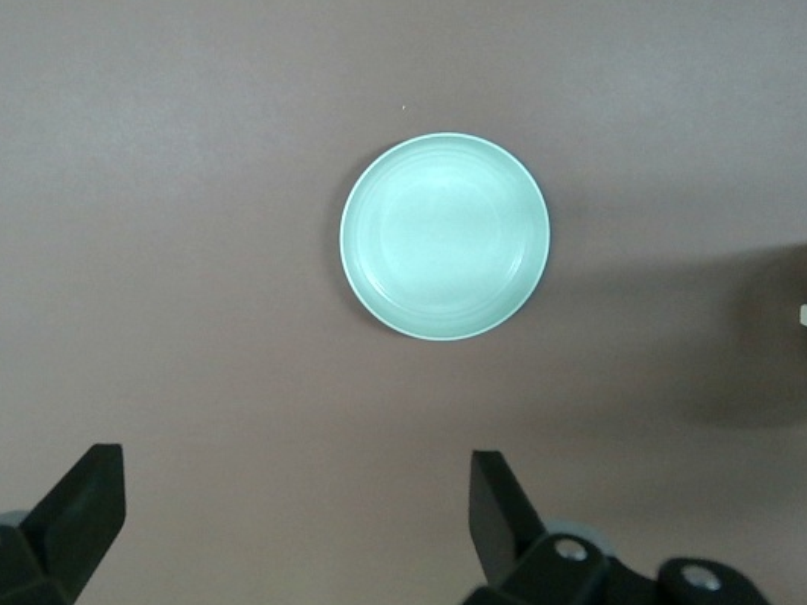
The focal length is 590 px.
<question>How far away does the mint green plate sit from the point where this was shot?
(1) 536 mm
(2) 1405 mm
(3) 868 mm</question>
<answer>1</answer>
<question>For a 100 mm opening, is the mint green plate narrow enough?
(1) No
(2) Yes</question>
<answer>1</answer>
